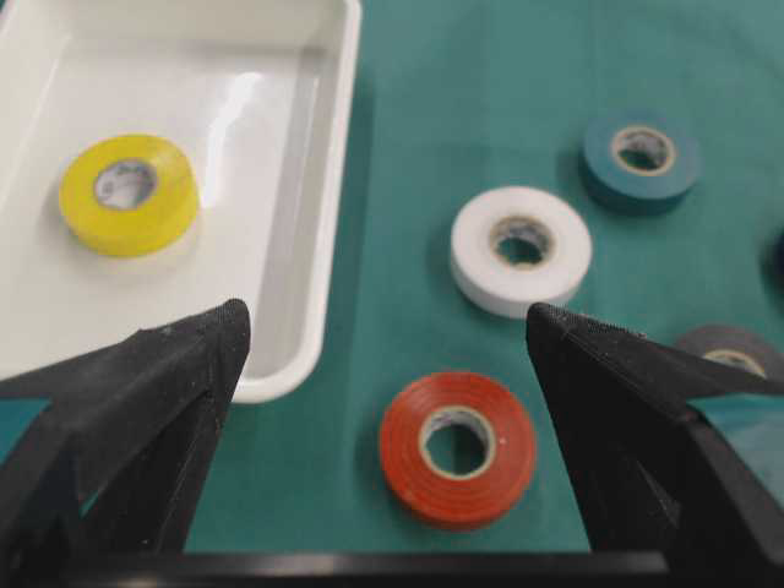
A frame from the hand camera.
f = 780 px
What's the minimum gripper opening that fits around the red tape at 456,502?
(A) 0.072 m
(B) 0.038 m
A

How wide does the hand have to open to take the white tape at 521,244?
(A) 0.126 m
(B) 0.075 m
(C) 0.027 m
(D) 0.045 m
B

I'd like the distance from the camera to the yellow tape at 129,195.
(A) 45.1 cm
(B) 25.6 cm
A

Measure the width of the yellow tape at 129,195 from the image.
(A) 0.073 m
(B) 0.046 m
A

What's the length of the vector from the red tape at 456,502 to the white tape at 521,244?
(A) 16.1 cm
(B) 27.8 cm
A

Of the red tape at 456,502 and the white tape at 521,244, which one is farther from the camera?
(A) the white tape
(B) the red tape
A

